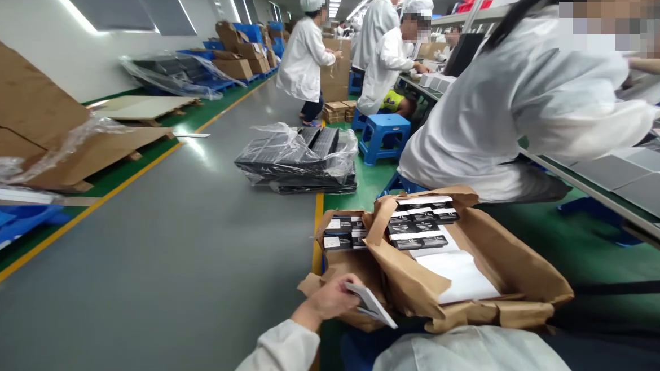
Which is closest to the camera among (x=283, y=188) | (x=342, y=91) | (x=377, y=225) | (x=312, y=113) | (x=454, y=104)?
(x=377, y=225)

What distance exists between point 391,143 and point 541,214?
151.0 centimetres

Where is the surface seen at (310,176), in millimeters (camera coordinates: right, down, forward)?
(-106, -70, 994)

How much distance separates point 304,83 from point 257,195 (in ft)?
4.951

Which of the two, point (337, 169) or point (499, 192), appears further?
point (337, 169)

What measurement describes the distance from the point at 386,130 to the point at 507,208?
1.587 m

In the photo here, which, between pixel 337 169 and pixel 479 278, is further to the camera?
pixel 337 169

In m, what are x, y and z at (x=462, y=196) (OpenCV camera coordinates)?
(0.466, 0.053, 0.580)

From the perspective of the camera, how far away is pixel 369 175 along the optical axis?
147.6 centimetres

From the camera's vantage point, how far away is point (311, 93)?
1801 mm

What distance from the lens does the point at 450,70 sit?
121.2cm

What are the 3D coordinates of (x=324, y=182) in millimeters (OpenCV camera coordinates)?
(-32, -25, 1063)

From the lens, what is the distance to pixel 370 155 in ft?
4.942

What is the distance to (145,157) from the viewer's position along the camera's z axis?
1913 millimetres

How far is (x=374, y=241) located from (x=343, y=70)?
2867 millimetres

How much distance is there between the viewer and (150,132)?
190.8 centimetres

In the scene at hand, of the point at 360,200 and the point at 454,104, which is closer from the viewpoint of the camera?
the point at 454,104

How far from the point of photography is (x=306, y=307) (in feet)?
1.151

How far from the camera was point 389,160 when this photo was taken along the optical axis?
176.1 centimetres

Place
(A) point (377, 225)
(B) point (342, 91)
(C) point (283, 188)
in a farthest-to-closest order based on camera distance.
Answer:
(B) point (342, 91)
(C) point (283, 188)
(A) point (377, 225)

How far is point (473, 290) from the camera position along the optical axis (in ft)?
1.436

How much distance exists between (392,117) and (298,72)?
3.513ft

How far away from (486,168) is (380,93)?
1437mm
